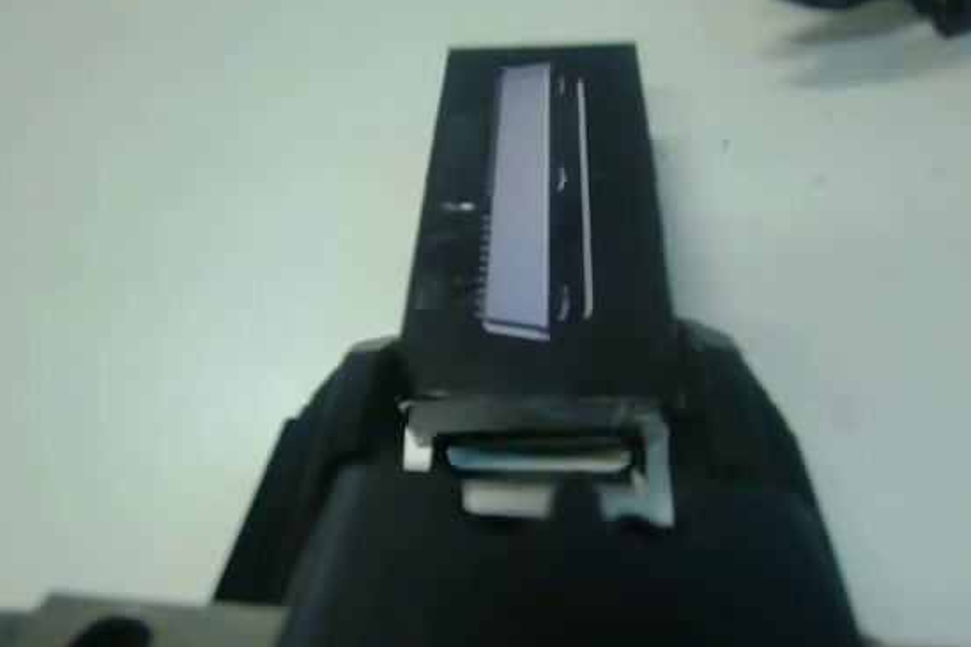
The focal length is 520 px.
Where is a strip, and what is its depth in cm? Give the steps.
Pixel: (522, 202)
Endpoints: (491, 199), (549, 200)
Span in pixels = sqrt((549 - 491)^2 + (200 - 199)^2) = 58 px
True span: about 1.4 cm
Distance from the camera = focal length * true span / span in pixels = 520 * 1.4 / 58 = 12.6 cm
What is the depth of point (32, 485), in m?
0.15
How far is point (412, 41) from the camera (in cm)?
20.3
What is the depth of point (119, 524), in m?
0.14
